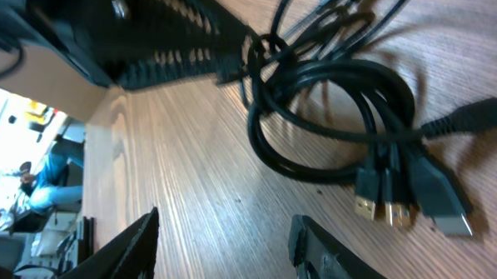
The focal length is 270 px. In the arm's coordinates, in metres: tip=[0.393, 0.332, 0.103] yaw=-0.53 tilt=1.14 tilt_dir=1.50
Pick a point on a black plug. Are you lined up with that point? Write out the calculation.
Black plug: pixel (440, 196)
Going straight down, the gripper lands at: (353, 252)
Gap right in the image ≈ 0.054 m
Gap up in the image ≈ 0.022 m
Image right, in the arm's axes = (cos(yaw), sin(yaw)) = (cos(-0.53), sin(-0.53)) = (0.863, -0.506)
Image up, in the arm's axes = (-sin(yaw), cos(yaw)) = (0.506, 0.863)
Move = gap right × image right + gap up × image up = 0.054 × (0.863, -0.506) + 0.022 × (0.506, 0.863) = (0.058, -0.008) m
Goal = tip + move = (0.393, 0.332) + (0.058, -0.008) = (0.451, 0.324) m
Length of the move = √(0.058² + (-0.008)²) = 0.059 m
Lined up (within 0.02 m)? 0.059 ≥ 0.02, so no
